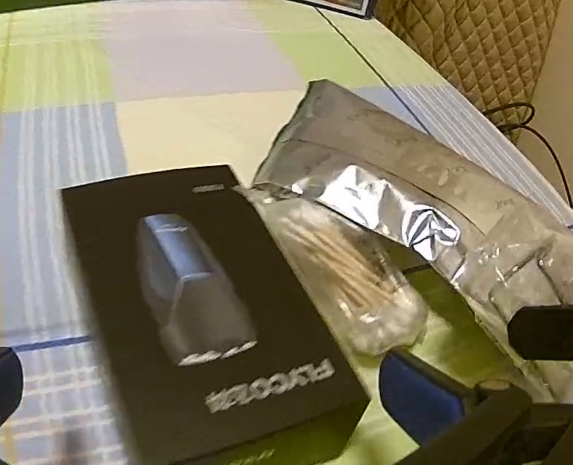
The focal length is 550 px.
i need the depth for pixel (126, 157)
Round it. Spell it out.
twelve inches
Pixel (535, 49) is how far from the camera? Round it. Spell it out.
thirty-two inches
Distance from camera to pixel (67, 273): does it exceed 20 inches? Reply YES or NO.
NO
